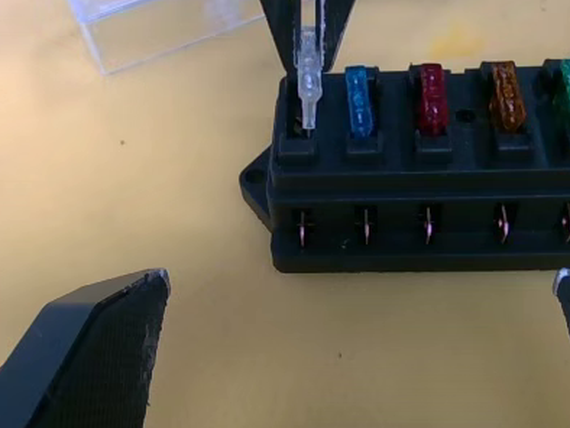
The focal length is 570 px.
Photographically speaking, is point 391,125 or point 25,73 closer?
point 391,125

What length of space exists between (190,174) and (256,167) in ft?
0.068

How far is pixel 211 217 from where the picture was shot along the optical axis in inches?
6.17

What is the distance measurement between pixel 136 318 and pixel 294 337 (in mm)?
54

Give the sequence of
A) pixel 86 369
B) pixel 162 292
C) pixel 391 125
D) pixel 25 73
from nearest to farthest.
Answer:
pixel 86 369
pixel 162 292
pixel 391 125
pixel 25 73

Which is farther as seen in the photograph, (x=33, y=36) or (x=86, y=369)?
(x=33, y=36)

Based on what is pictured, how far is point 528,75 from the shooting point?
14.5 cm

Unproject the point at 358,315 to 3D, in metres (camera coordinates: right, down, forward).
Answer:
(0.018, 0.025, 0.136)

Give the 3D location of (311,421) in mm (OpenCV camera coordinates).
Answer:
(6, 44, 118)

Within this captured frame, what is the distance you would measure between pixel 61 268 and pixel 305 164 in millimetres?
70

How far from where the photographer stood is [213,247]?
15.1 cm

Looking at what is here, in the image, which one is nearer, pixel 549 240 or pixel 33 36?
pixel 549 240

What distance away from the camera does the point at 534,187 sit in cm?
13.2

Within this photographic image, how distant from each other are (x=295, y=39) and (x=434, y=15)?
9.0 cm

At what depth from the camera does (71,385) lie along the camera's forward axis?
0.214 ft

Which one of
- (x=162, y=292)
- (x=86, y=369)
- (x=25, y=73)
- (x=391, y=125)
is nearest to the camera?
(x=86, y=369)

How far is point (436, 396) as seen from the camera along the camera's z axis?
11.9 cm

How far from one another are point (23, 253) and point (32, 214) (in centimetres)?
1.3

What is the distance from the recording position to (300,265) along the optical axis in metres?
0.142

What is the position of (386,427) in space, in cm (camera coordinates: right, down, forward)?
(2.1, 4.4, 11.6)

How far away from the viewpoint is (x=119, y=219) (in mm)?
158

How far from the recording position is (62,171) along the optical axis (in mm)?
170

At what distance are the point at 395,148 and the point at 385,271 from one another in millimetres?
31
